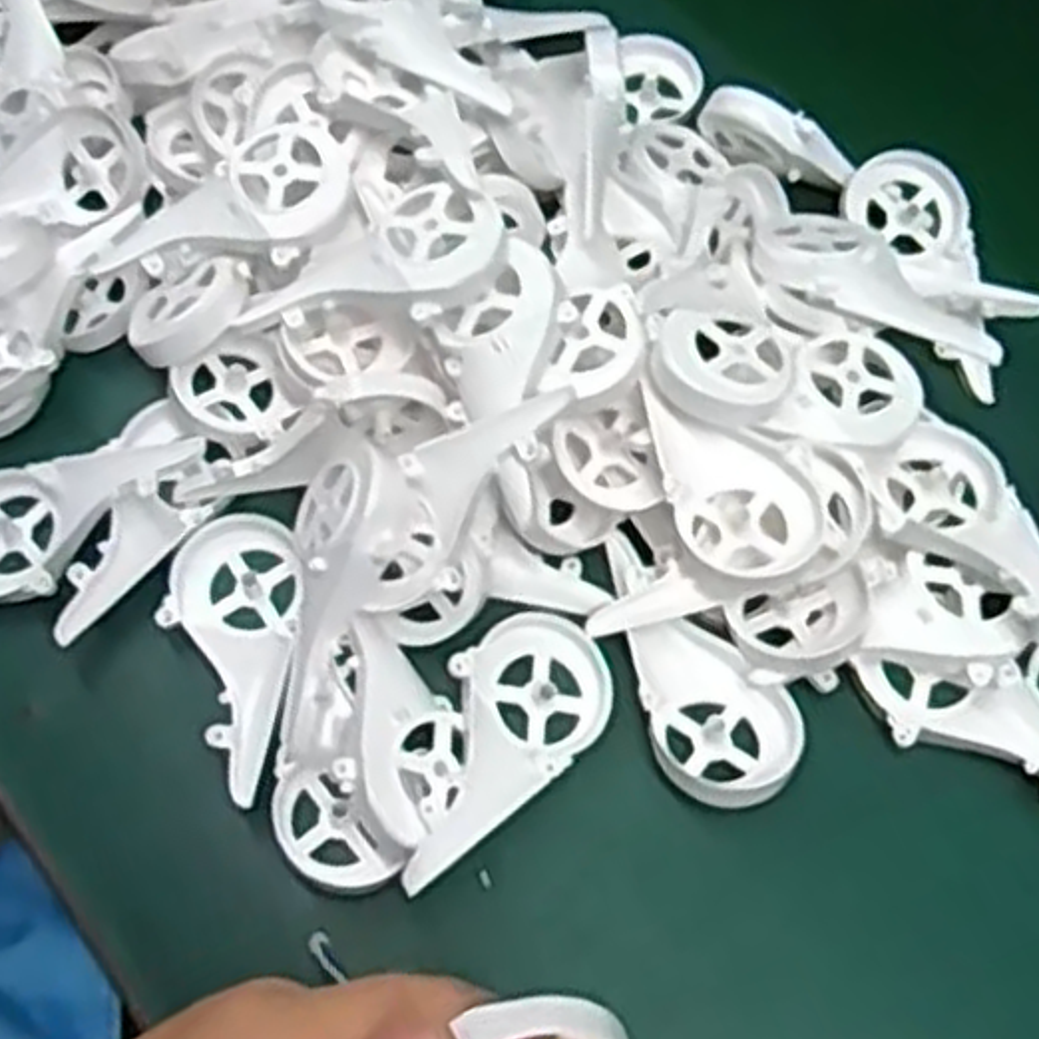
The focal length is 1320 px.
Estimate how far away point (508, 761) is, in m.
0.389
